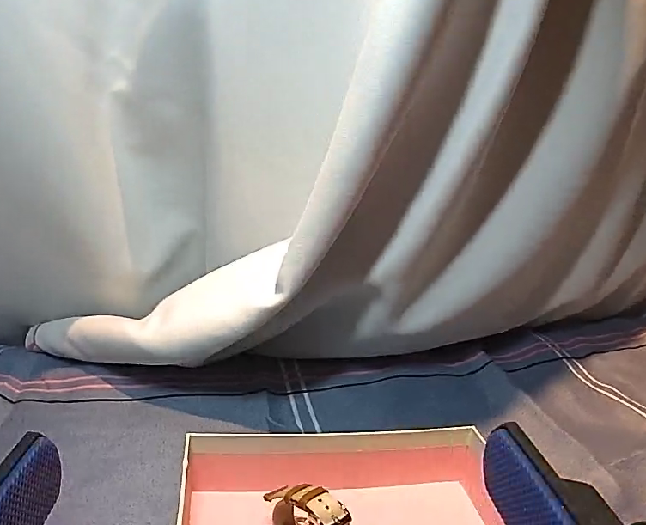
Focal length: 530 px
Q: whether the spot at pixel (68, 302) is farther from the viewer than the spot at pixel (139, 10)
1. Yes
2. No
A: 1
Q: whether the spot at pixel (32, 341) is farther from the viewer than the spot at pixel (379, 73)
1. No
2. Yes
A: 2
Q: whether the spot at pixel (238, 252) is farther from the viewer than the spot at pixel (378, 94)
1. No
2. Yes
A: 2
Q: Tell me the distance between the camera and the spot at pixel (428, 206).
1. 38.5 centimetres
2. 74.1 centimetres
3. 142.6 centimetres
4. 274.2 centimetres
A: 1
Q: Not the pixel distance, the real one: how far is the spot at pixel (238, 252) from the spot at pixel (378, 94)?
1. 36.3 centimetres
2. 19.9 centimetres
3. 10.9 centimetres
A: 2
